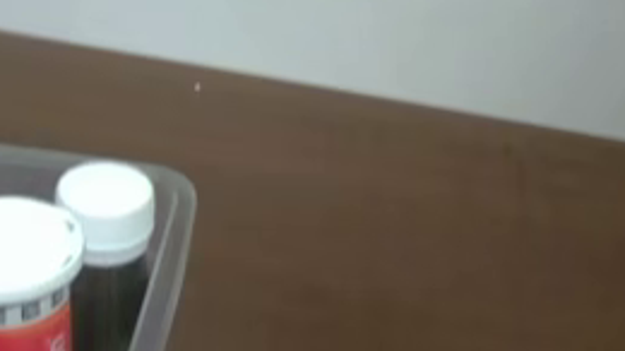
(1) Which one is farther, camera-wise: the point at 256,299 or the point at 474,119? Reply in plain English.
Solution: The point at 474,119 sits farther back.
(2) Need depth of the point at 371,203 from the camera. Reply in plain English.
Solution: About 48.5 centimetres from the camera.
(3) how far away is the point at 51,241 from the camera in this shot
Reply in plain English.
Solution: I'd say 17.8 centimetres.
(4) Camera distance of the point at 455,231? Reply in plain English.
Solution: Around 46.8 centimetres.
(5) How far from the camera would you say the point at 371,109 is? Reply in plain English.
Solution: Around 60.5 centimetres.
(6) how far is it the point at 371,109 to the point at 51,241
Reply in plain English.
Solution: Roughly 44.4 centimetres.
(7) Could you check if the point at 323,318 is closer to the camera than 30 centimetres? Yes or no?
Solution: No.
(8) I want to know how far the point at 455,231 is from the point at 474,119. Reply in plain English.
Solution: ~17.6 centimetres
